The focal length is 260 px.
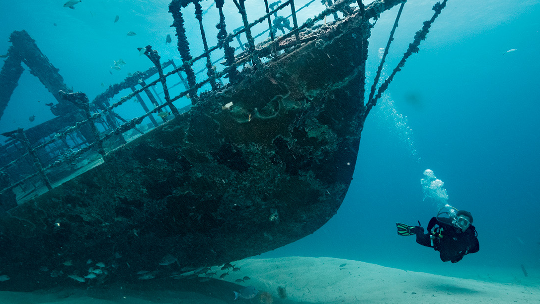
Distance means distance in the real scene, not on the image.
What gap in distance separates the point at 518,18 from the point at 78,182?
71287 mm

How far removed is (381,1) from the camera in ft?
15.5

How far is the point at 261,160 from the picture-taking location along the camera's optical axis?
18.3 ft

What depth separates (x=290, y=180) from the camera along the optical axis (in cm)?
587

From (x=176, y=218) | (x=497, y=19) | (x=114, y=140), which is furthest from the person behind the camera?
(x=497, y=19)

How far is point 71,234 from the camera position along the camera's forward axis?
677 cm

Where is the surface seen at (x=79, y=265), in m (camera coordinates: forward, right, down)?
(7.29, -4.50, 2.75)

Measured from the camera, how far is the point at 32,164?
14.1 meters

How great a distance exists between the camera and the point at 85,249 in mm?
6989

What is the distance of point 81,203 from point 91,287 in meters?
2.78

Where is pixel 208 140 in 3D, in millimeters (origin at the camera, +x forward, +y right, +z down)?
(5427, -1129, -239)

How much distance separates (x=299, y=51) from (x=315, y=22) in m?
0.89

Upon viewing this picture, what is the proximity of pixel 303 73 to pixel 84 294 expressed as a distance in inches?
293

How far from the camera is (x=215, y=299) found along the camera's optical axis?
7.78 metres

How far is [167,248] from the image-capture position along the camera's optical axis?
6.99m

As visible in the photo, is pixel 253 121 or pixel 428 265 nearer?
pixel 253 121

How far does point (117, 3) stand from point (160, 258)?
37.2 meters

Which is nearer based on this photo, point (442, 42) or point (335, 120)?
point (335, 120)

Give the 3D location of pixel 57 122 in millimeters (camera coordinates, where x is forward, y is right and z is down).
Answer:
(13355, -9185, -1326)

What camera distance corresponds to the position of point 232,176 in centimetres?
578

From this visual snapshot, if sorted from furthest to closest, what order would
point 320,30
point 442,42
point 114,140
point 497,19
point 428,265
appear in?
point 442,42 → point 497,19 → point 428,265 → point 114,140 → point 320,30

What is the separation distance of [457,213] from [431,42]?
66301 mm

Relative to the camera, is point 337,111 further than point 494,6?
No
